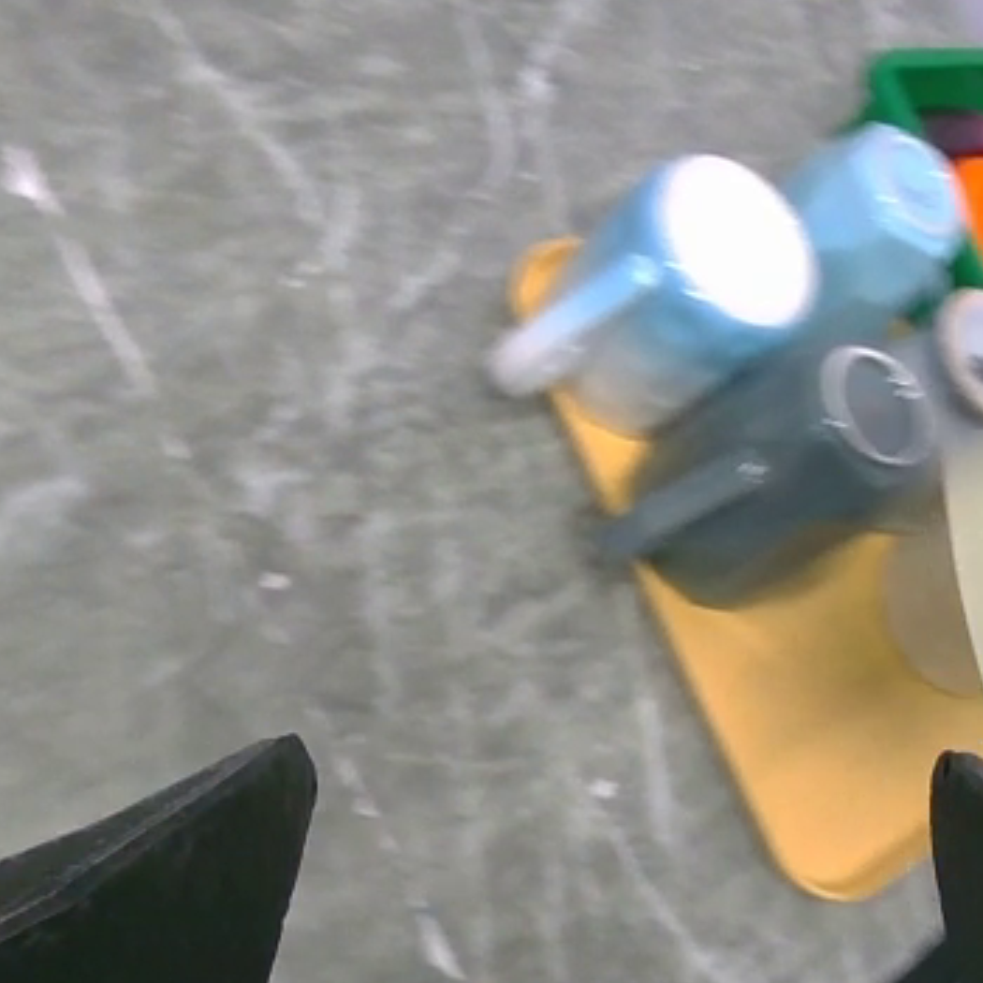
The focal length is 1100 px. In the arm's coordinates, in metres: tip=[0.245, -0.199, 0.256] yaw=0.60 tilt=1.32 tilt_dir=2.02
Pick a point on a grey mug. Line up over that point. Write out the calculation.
Grey mug: at (759, 478)
Going straight down, the gripper lands at: (246, 945)
Error right in the image ≈ 0.136 m
Error up in the image ≈ 0.165 m
Image right, in the arm's axes = (cos(yaw), sin(yaw)) = (cos(0.60), sin(0.60)) = (0.825, 0.565)
Image up, in the arm's axes = (-sin(yaw), cos(yaw)) = (-0.565, 0.825)
Move = error right × image right + error up × image up = 0.136 × (0.825, 0.565) + 0.165 × (-0.565, 0.825) = (0.019, 0.213) m
Goal = tip + move = (0.245, -0.199) + (0.019, 0.213) = (0.264, 0.014) m
Length of the move = √(0.019² + 0.213²) = 0.214 m
Lined up before the move (within 0.02 m)? 0.214 ≥ 0.02, so no
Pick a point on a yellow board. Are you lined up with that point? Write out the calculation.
Yellow board: at (818, 731)
Going straight down, the gripper lands at: (246, 945)
Error right in the image ≈ 0.225 m
Error up in the image ≈ 0.108 m
Image right, in the arm's axes = (cos(yaw), sin(yaw)) = (cos(0.60), sin(0.60)) = (0.825, 0.565)
Image up, in the arm's axes = (-sin(yaw), cos(yaw)) = (-0.565, 0.825)
Move = error right × image right + error up × image up = 0.225 × (0.825, 0.565) + 0.108 × (-0.565, 0.825) = (0.125, 0.216) m
Goal = tip + move = (0.245, -0.199) + (0.125, 0.216) = (0.370, 0.017) m
Length of the move = √(0.125² + 0.216²) = 0.250 m
Lined up (within 0.02 m)? 0.250 ≥ 0.02, so no
